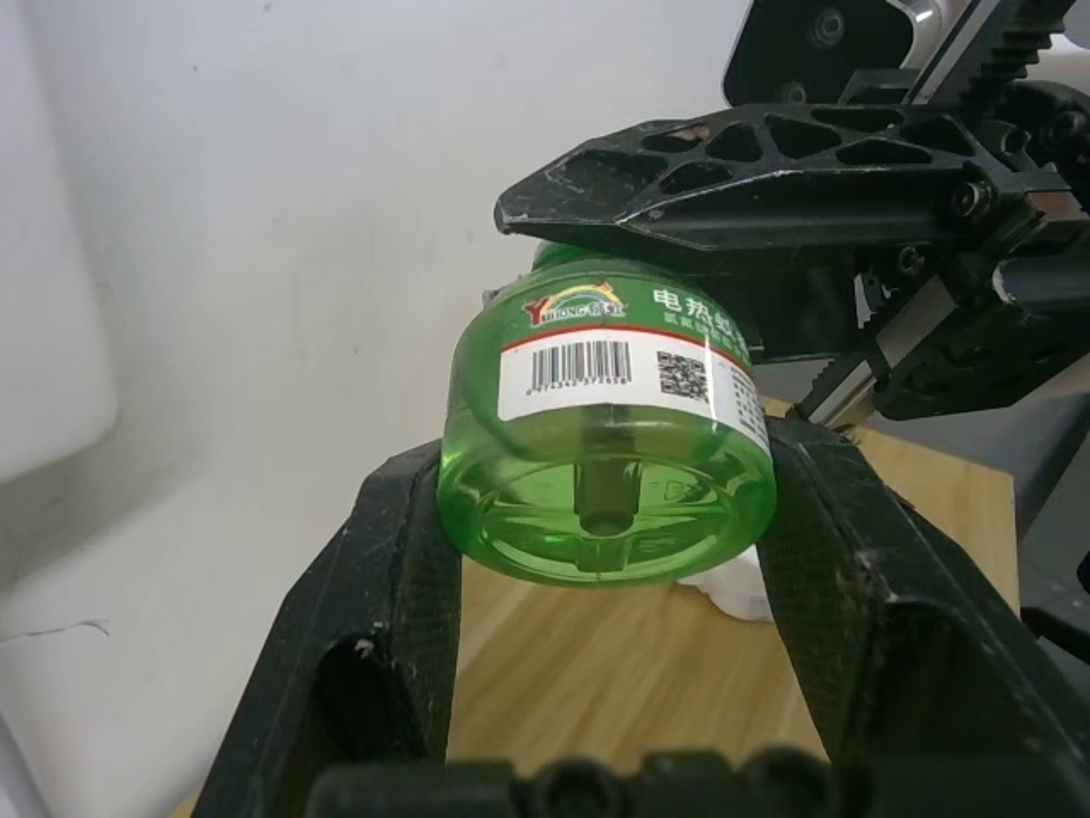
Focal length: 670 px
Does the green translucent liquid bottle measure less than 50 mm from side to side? Yes.
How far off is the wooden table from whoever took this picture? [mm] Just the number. 336
